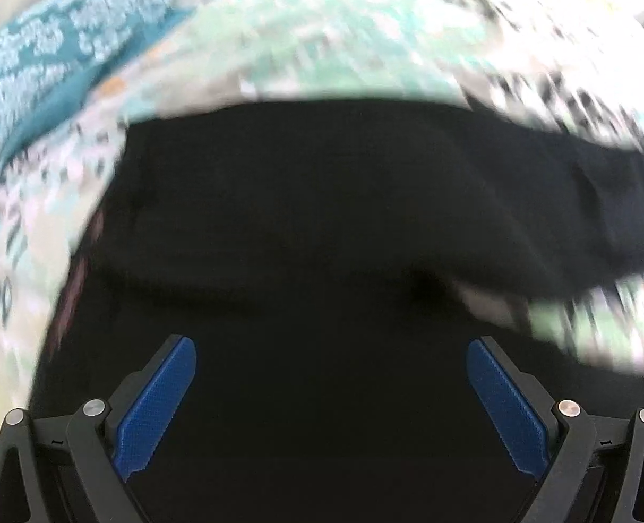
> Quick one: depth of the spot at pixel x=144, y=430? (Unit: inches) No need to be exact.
3 in from the camera.
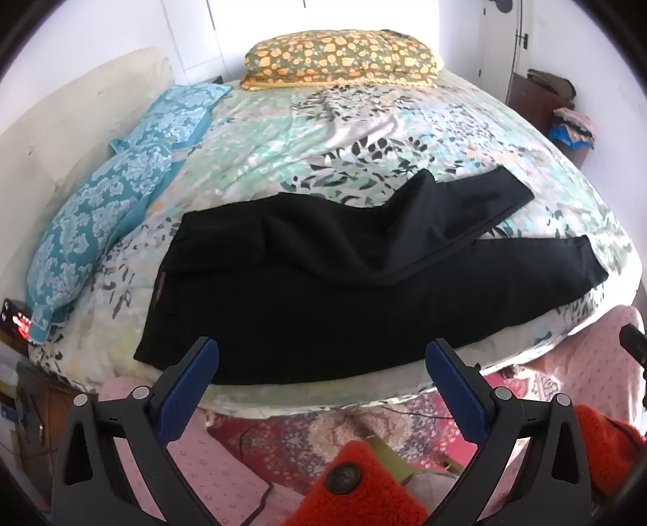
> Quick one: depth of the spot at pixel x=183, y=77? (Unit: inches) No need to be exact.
61 in from the camera.
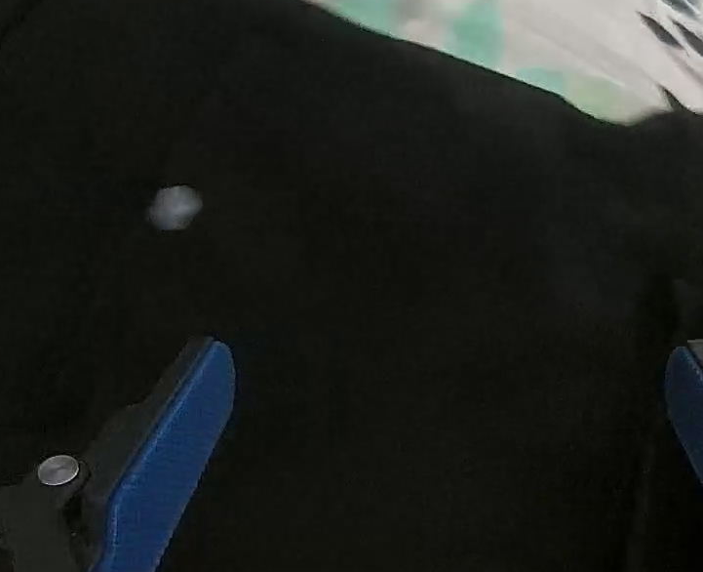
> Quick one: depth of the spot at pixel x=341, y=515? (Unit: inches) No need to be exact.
6 in from the camera.
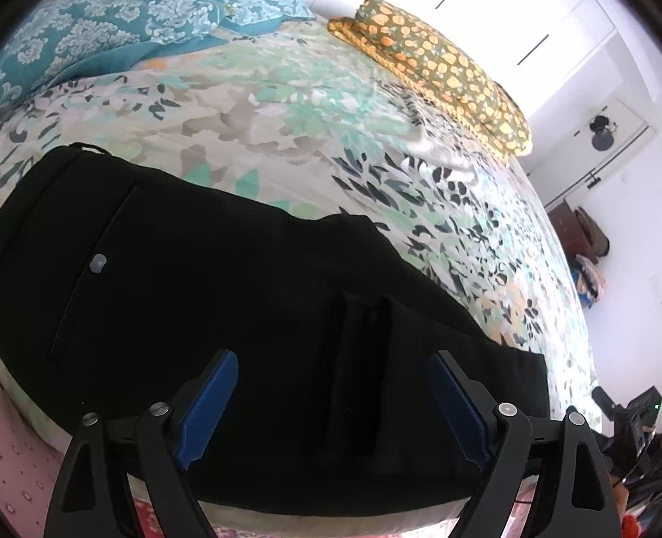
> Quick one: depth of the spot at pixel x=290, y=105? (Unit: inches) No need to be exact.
15 in from the camera.
